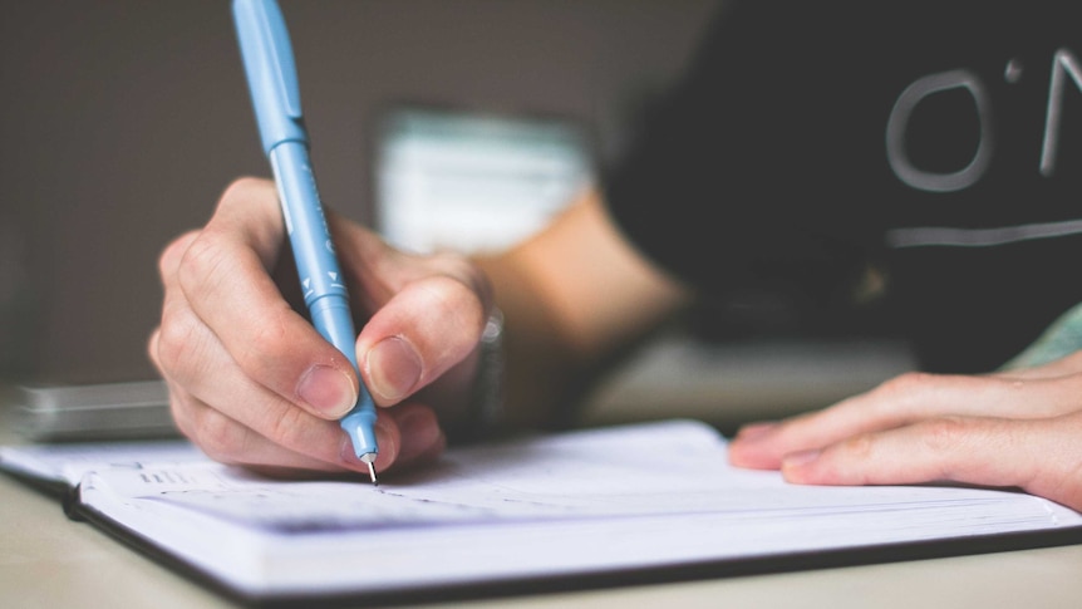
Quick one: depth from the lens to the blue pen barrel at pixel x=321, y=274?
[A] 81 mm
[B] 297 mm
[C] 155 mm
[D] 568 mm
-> B
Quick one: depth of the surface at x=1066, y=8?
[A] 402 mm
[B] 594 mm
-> A
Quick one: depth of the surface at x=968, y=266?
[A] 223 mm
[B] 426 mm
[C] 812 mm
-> B
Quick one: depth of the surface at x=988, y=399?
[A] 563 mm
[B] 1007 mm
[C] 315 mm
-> C
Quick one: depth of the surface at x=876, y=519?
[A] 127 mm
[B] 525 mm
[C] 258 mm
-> C
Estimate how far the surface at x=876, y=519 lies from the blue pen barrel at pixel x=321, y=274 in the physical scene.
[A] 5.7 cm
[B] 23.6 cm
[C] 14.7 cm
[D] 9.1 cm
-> C
